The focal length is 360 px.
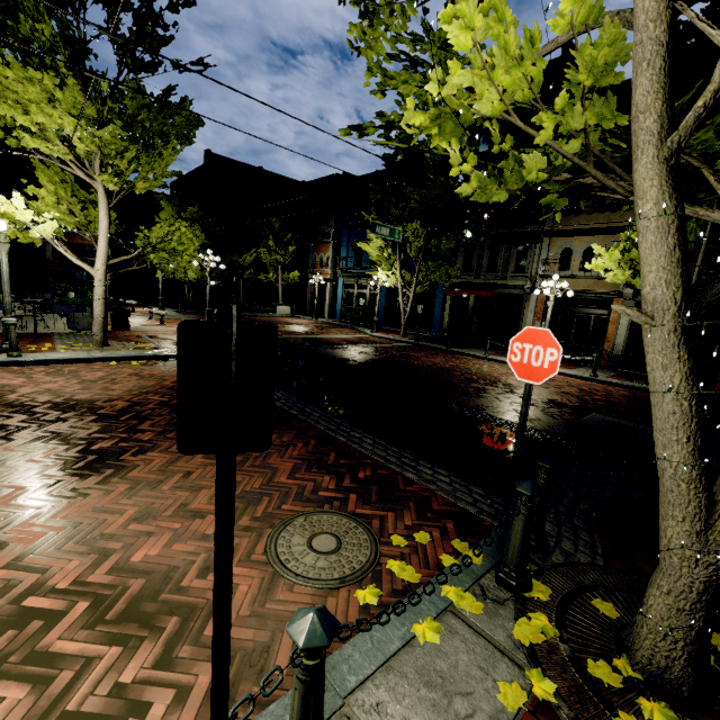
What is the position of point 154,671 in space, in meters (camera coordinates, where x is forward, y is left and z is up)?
(2.13, 1.21, -1.84)

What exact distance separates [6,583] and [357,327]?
22.2 m

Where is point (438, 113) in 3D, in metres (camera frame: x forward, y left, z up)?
(2.30, -0.50, 1.58)

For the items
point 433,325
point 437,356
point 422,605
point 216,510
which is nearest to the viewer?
point 216,510

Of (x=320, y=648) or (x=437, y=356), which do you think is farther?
(x=437, y=356)

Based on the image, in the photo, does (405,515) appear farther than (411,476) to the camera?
No

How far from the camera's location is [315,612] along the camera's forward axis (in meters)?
1.45

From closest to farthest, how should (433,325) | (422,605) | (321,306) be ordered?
(422,605)
(433,325)
(321,306)

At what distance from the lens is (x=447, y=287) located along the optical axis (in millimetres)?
22359

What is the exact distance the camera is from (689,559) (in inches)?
80.4

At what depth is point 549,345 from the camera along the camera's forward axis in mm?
2766

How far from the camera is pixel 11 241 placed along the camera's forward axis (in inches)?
905

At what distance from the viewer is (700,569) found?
6.60ft

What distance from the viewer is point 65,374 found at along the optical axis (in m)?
8.01

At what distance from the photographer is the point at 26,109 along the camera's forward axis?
764 centimetres

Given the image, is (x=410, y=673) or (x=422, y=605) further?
(x=422, y=605)

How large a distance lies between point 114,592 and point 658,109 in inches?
184

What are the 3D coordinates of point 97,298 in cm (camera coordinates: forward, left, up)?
(1011, 738, 172)

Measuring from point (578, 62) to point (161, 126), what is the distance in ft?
35.4

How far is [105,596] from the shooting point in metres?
2.59

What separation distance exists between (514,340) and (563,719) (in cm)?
237

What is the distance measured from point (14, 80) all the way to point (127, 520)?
10141 mm

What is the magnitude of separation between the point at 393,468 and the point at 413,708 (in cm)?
305
